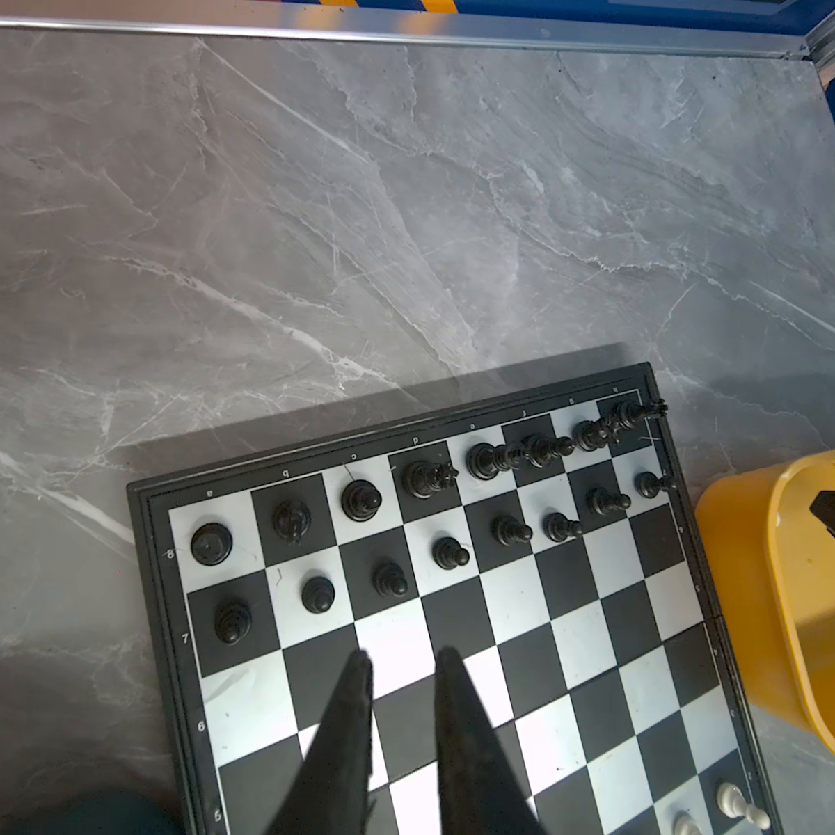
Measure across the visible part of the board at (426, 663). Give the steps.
Physical span ≈ 31.7 cm
Opposite edges: (170, 723), (716, 596)
Span in the image = sqrt((716 - 170)^2 + (723 - 596)^2) = 561 px
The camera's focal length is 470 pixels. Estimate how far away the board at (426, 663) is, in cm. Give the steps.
Distance = focal length * physical span / span in the image = 470 * 31.7 / 561 = 26.6 cm
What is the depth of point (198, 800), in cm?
19.9
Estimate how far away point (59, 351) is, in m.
0.23
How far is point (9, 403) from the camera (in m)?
0.22
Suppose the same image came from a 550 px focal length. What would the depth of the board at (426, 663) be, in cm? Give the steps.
Distance = focal length * physical span / span in the image = 550 * 31.7 / 561 = 31.1 cm
